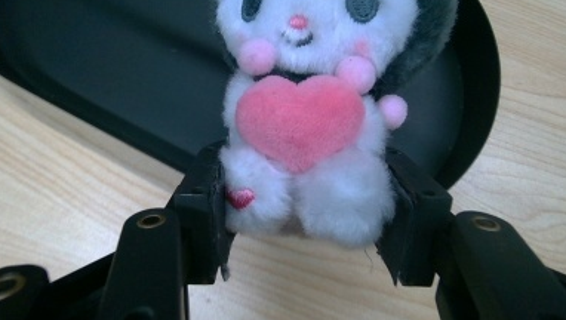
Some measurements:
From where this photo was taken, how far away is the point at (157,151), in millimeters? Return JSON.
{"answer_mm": 171}

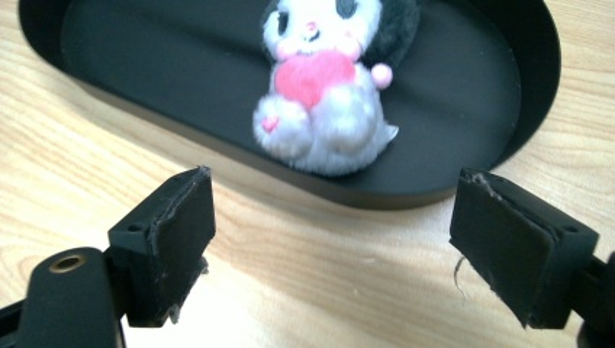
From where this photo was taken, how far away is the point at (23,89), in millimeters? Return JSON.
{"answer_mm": 199}

